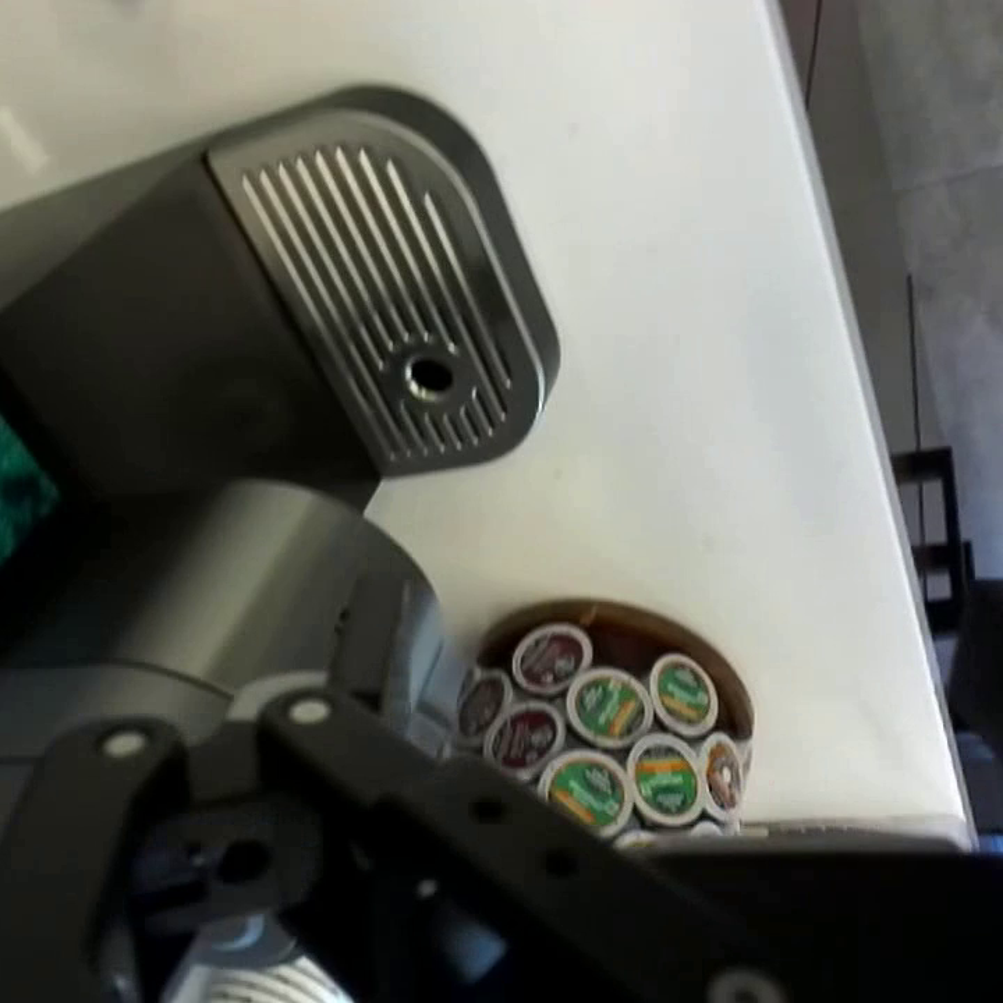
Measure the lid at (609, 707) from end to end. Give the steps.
Actual size: about 4.9 cm
Edges: (567, 712), (650, 703)
Size in pixels = sqrt((650 - 567)^2 + (712 - 703)^2) = 83 px
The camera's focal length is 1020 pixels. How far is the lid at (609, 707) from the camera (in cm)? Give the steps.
Depth = focal length * actual size / size in pixels = 1020 * 4.9 / 83 = 60.2 cm
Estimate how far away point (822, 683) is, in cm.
64.7
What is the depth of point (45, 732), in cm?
29.8
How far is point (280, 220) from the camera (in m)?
0.51
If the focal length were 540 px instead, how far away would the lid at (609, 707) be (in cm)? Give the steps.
Depth = focal length * actual size / size in pixels = 540 * 4.9 / 83 = 31.9 cm
